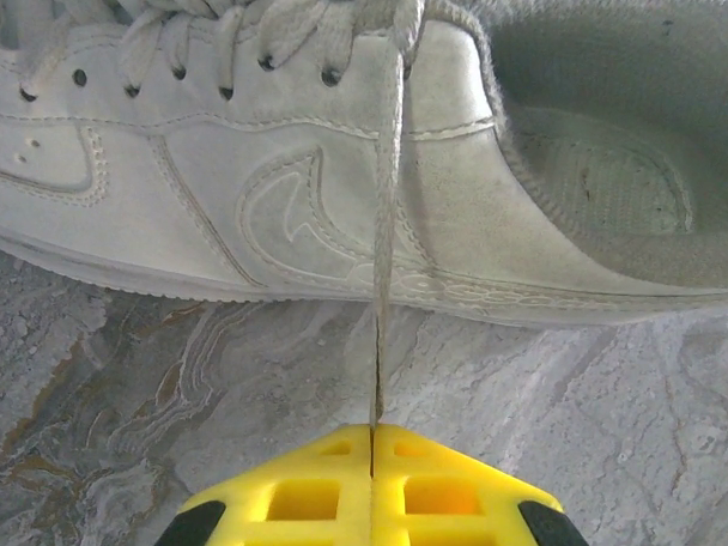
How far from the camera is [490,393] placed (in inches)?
7.09

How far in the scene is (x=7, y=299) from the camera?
0.546 feet

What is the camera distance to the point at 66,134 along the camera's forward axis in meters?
0.114

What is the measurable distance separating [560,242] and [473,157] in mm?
26

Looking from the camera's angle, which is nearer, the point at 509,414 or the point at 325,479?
the point at 325,479

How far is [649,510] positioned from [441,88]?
19.2cm

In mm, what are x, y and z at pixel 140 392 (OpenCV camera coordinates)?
(-81, 43, 169)

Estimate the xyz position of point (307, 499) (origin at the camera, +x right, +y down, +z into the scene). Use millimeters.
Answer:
(-9, 35, 72)

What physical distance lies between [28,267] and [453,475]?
169mm

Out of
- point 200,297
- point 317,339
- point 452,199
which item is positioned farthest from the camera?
point 317,339

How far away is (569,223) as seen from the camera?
0.092m

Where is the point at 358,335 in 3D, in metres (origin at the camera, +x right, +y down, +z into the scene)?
(-0.002, 0.024, 0.177)

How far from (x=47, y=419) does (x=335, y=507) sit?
0.146 m

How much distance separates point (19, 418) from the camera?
16.5 cm

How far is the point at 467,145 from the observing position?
83 mm

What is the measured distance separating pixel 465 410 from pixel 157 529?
12.1 centimetres

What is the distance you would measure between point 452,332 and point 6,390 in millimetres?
163

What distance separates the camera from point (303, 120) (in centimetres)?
9.3

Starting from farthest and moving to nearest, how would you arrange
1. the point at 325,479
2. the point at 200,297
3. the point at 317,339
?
the point at 317,339
the point at 200,297
the point at 325,479

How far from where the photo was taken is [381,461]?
74mm

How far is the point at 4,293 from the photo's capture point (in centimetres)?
16.6

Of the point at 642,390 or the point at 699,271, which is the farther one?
the point at 642,390
